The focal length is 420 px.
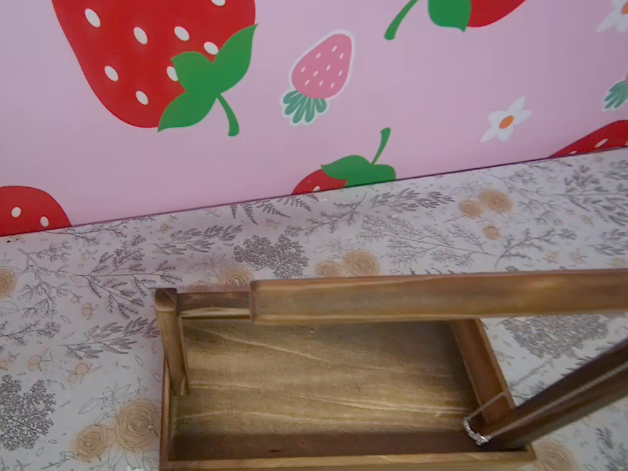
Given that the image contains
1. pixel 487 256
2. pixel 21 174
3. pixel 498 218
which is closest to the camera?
pixel 21 174

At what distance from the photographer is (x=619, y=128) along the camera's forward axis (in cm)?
69.2

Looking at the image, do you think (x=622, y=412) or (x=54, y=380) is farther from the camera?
(x=622, y=412)

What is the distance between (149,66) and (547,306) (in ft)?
1.210

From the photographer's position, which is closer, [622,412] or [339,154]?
[622,412]

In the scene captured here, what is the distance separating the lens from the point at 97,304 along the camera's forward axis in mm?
403

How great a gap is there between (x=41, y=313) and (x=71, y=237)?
9.7 cm

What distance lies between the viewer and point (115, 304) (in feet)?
1.333

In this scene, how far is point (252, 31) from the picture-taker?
40.5cm

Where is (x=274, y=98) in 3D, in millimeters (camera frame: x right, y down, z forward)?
(-48, -137, 463)

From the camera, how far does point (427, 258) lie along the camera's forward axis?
1.680 ft

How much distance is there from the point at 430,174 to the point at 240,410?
0.412m

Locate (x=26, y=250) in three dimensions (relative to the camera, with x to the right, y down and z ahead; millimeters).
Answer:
(-329, 15, 428)

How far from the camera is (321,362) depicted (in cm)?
40.2

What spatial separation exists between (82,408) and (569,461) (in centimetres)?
41.9

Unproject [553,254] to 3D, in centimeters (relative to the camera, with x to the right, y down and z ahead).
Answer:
(26.2, 2.4, 54.5)

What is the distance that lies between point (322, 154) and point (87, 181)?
0.283 metres

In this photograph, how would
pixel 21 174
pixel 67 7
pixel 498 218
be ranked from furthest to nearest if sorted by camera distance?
pixel 498 218 → pixel 21 174 → pixel 67 7

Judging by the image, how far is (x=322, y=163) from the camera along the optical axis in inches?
21.65

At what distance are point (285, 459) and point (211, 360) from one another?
0.377ft

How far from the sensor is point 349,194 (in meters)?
0.555

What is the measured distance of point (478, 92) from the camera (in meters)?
0.557
